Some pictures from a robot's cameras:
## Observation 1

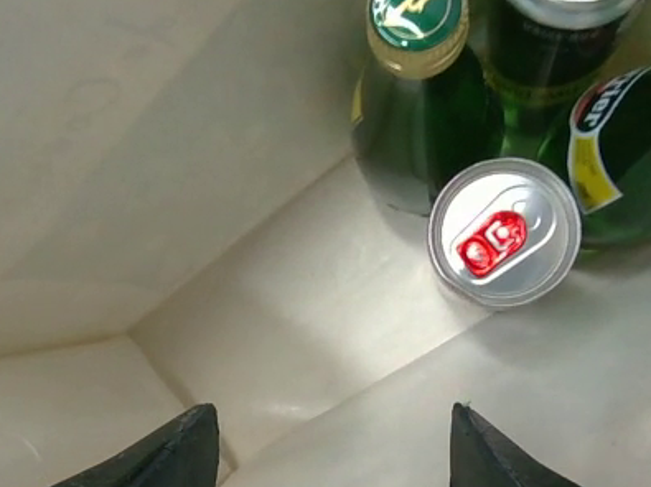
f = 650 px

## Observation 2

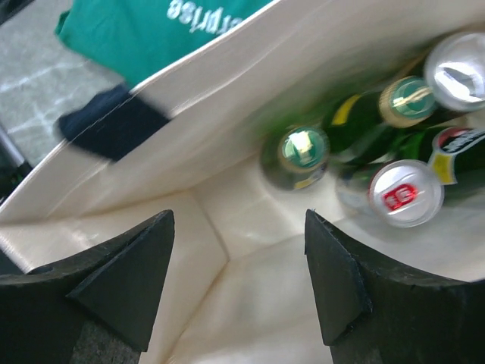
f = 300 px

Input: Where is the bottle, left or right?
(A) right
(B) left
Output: A
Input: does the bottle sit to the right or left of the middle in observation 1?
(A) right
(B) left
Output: A
